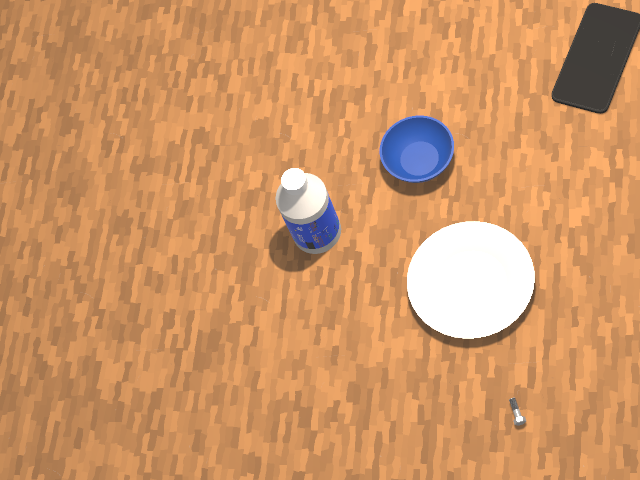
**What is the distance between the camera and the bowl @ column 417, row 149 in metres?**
1.87 m

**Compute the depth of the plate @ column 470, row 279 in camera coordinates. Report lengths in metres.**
1.78 m

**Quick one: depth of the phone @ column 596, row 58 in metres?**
1.87 m

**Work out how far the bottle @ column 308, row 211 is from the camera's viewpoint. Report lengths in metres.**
1.74 m

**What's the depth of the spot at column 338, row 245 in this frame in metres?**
1.84 m

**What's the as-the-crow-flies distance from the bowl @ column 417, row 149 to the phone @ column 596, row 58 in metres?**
0.26 m

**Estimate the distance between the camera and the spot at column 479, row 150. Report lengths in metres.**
1.86 m

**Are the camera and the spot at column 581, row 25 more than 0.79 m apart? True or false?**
true

